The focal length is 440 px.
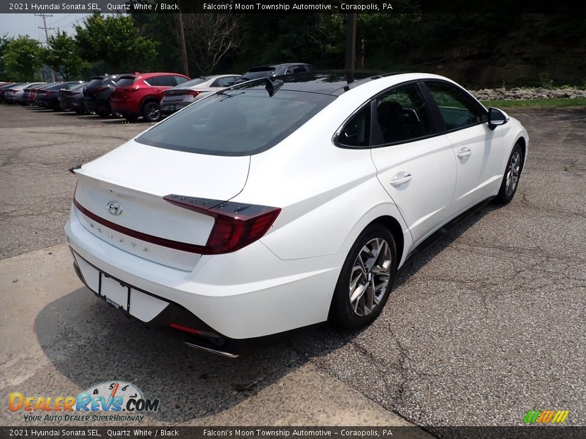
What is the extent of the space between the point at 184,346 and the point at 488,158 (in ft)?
10.6

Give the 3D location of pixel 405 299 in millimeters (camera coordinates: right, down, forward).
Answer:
(828, 589, 3232)

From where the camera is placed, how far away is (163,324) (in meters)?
2.20

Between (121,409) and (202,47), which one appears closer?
(121,409)

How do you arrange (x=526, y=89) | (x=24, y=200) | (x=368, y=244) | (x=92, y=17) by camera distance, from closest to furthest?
(x=368, y=244)
(x=24, y=200)
(x=526, y=89)
(x=92, y=17)

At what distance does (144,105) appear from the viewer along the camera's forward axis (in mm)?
14727

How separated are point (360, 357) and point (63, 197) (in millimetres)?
4779

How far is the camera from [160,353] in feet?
8.75

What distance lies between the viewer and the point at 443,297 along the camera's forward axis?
10.6 ft

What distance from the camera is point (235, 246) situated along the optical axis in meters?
2.01

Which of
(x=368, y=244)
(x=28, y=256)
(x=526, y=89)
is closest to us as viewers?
(x=368, y=244)

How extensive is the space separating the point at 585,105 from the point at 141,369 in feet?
49.9

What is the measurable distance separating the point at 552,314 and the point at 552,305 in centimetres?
14

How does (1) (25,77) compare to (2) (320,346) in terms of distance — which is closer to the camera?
(2) (320,346)

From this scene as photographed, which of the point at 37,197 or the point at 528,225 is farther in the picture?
the point at 37,197

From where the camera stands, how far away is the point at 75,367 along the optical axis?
8.35ft

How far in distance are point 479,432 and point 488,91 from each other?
1889cm

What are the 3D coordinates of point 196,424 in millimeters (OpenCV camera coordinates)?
(-477, 1009, 2154)

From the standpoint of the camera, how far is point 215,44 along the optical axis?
44062mm

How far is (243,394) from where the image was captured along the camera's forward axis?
2338mm

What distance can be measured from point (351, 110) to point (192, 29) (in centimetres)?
4528

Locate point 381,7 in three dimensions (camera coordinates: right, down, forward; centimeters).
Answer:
(697, -1676, 3453)

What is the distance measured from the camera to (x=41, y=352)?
2.68m
